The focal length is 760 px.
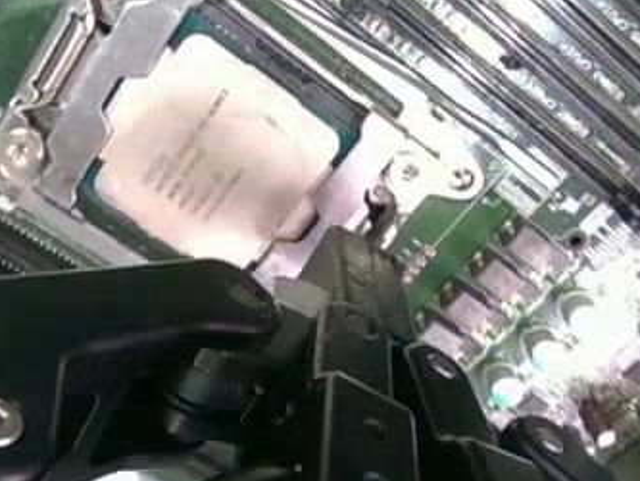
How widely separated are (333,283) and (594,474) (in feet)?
0.19

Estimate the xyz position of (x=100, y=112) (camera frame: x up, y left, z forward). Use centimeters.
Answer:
(2.7, 4.6, 16.1)

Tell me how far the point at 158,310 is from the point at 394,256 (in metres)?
0.08

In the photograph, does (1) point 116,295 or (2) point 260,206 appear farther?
(2) point 260,206

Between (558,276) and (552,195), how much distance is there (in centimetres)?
2.2

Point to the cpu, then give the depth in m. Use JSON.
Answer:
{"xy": [204, 143], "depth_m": 0.163}

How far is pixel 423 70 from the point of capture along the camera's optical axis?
16.4 cm

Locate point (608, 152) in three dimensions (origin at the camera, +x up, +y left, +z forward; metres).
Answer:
(0.019, -0.064, 0.172)

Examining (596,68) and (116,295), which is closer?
(116,295)

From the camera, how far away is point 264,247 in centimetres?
17.5

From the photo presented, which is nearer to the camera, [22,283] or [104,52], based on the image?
[22,283]

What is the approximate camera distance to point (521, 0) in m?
0.16

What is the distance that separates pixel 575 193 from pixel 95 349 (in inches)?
4.94

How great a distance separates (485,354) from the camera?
0.647 feet

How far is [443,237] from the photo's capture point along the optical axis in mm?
182

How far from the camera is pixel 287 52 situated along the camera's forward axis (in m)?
0.16

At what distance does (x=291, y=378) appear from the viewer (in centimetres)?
11.6

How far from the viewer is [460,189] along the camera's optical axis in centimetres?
17.7
